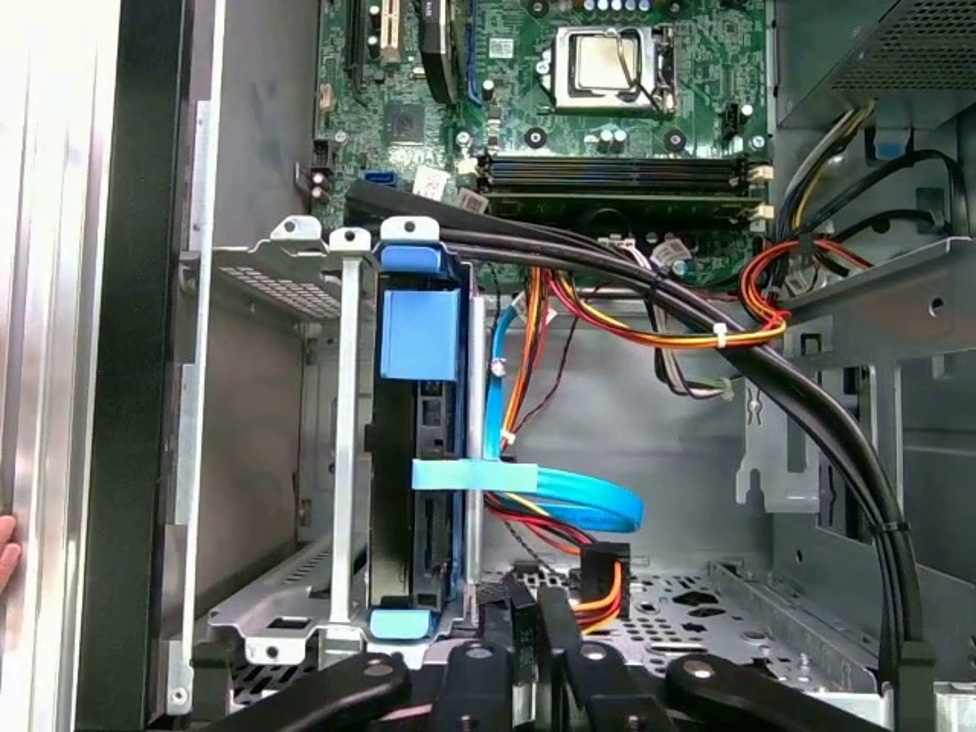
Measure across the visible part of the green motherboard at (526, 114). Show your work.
True span ~ 24.4 cm
Opposite edges: (316, 114), (766, 114)
Span in pixels = 766 - 316 = 450 px
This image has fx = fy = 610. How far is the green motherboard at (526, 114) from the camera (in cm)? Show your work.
Depth = focal length * true span / span in pixels = 610 * 24.4 / 450 = 33.1 cm
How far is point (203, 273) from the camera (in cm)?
16.8
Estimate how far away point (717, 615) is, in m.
0.251
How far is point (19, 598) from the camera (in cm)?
33.1
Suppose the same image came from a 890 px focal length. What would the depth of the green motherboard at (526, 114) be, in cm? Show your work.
Depth = focal length * true span / span in pixels = 890 * 24.4 / 450 = 48.3 cm
